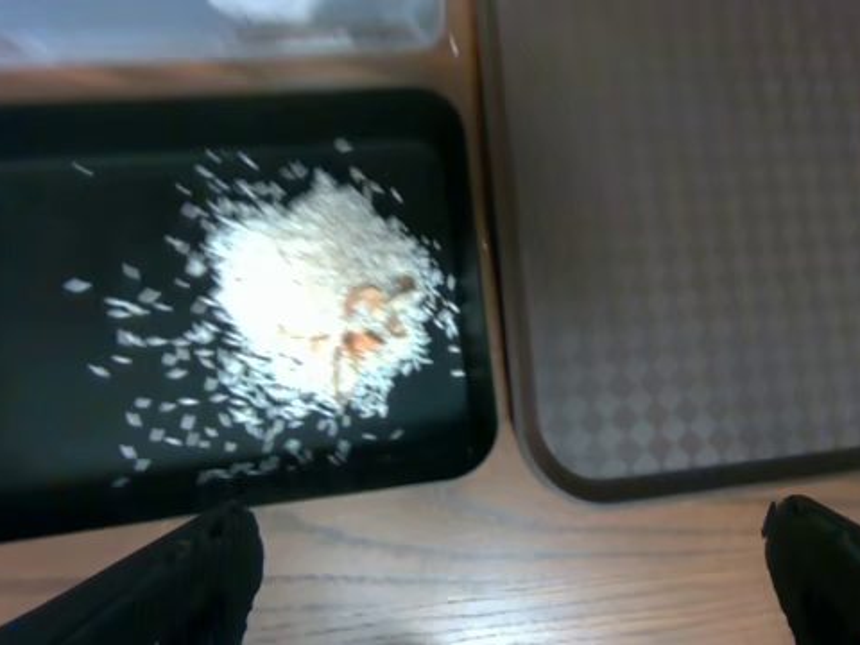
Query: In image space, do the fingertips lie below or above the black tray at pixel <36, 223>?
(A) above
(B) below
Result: B
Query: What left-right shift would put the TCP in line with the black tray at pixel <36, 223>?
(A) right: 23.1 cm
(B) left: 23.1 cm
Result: B
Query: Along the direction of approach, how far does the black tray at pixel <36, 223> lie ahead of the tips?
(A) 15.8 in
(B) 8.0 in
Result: B
